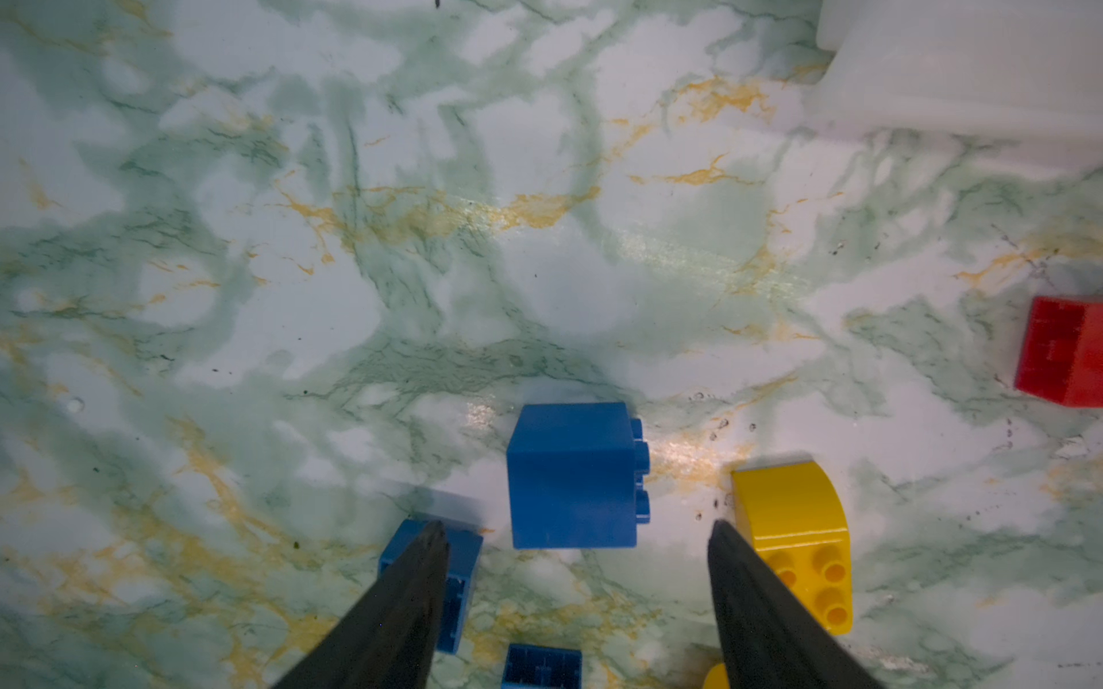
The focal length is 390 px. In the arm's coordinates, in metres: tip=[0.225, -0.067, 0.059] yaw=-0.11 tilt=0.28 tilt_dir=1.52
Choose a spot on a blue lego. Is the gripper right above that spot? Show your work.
Blue lego: pixel (573, 474)
Spot straight below the gripper: (571, 482)
Offset right in the image ~ 0.001 m
Offset up in the image ~ 0.003 m
Image right, in the arm's axes = (cos(yaw), sin(yaw)) = (cos(-0.11), sin(-0.11)) = (0.994, -0.110)
Image up, in the arm's axes = (-sin(yaw), cos(yaw)) = (0.110, 0.994)
Move = offset right * image right + offset up * image up = 0.001 * (0.994, -0.110) + 0.003 * (0.110, 0.994) = (0.001, 0.003) m
Target = tip + move = (0.225, -0.067) + (0.001, 0.003) = (0.226, -0.064) m
Distance to move = sqrt(0.001**2 + 0.003**2) = 0.003 m
Lined up (within 0.02 m)? 0.003 < 0.02, so yes
